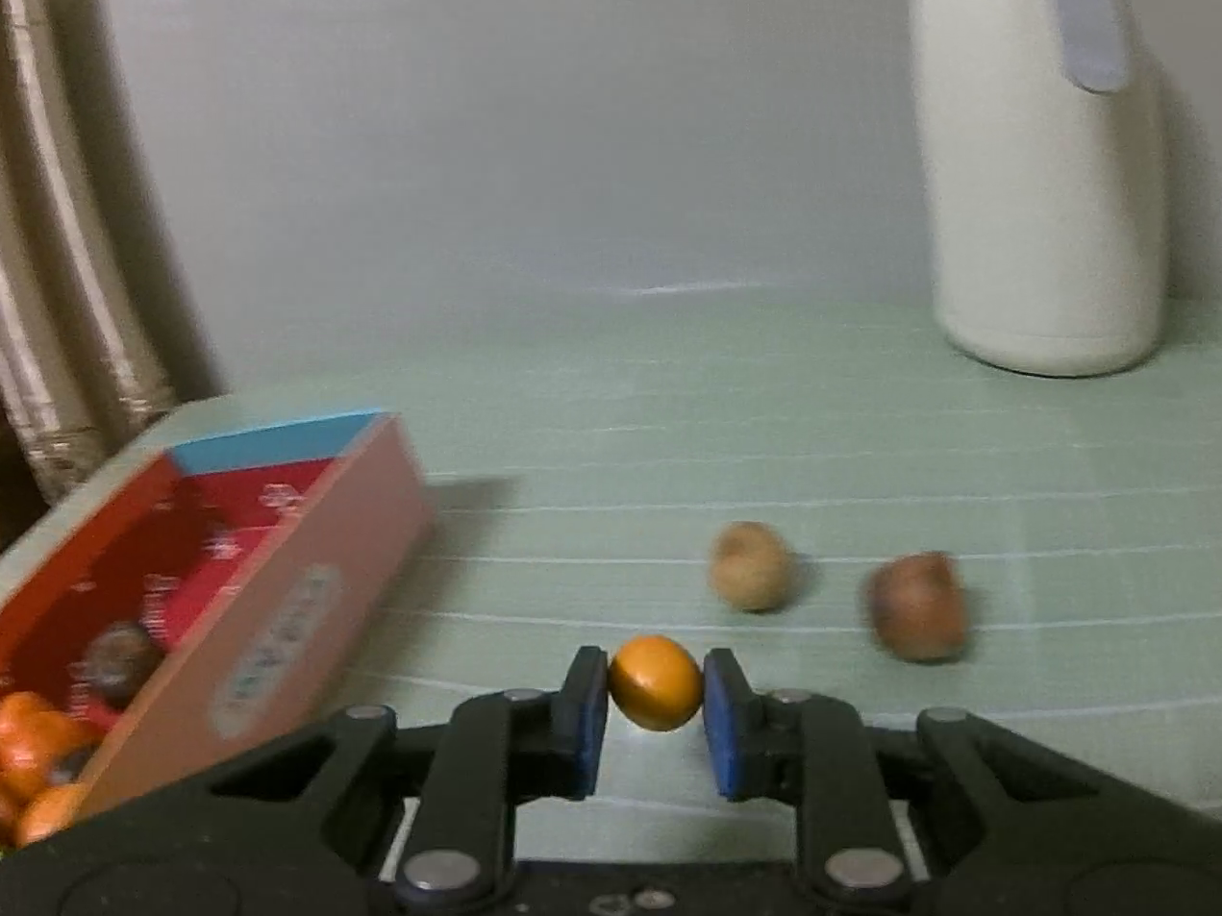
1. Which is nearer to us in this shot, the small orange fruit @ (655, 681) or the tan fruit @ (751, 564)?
the small orange fruit
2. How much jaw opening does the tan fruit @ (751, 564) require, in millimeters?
26mm
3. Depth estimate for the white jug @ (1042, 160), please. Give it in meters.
0.252m
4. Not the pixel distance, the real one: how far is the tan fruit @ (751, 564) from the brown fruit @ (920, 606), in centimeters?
5.6cm
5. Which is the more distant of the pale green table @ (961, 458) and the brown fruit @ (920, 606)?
the pale green table
